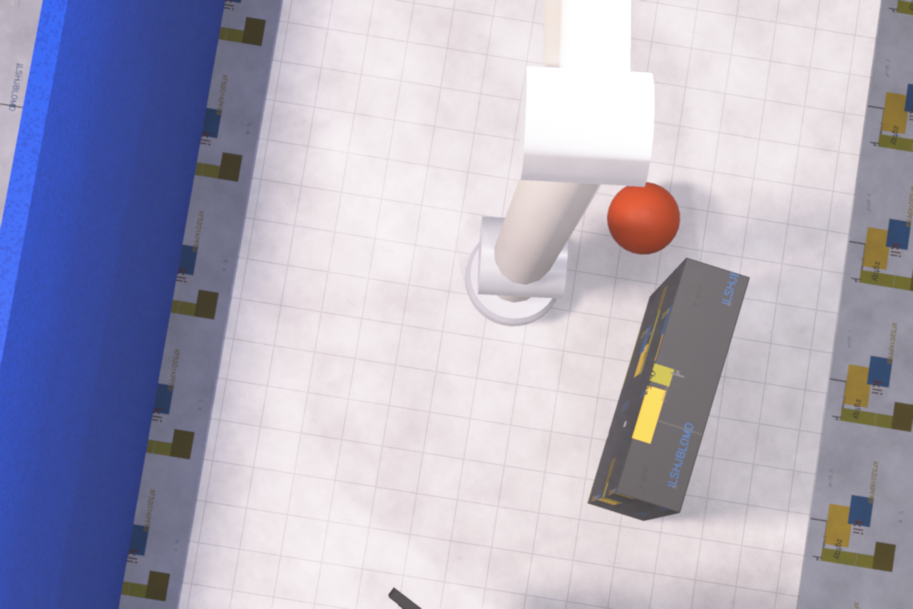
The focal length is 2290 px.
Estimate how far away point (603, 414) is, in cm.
210.7
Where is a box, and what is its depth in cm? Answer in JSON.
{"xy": [668, 391], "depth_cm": 184.8}
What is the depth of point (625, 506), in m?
1.969
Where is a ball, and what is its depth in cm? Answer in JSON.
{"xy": [643, 218], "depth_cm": 206.3}
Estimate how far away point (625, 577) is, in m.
2.090
